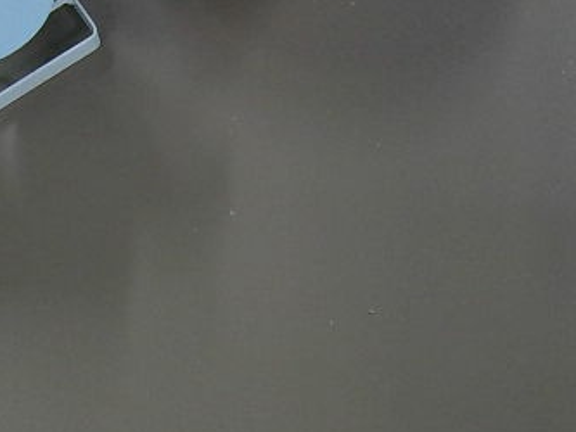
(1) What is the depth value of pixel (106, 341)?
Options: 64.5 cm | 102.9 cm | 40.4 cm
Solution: 40.4 cm
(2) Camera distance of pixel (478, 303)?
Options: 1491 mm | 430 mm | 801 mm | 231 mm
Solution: 430 mm
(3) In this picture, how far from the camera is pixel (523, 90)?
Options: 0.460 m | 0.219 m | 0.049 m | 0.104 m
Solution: 0.460 m
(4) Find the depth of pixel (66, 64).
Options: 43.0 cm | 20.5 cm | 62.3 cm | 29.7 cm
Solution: 43.0 cm
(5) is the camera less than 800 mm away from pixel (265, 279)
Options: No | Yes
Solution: Yes
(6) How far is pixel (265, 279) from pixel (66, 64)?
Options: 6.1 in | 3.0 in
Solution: 6.1 in
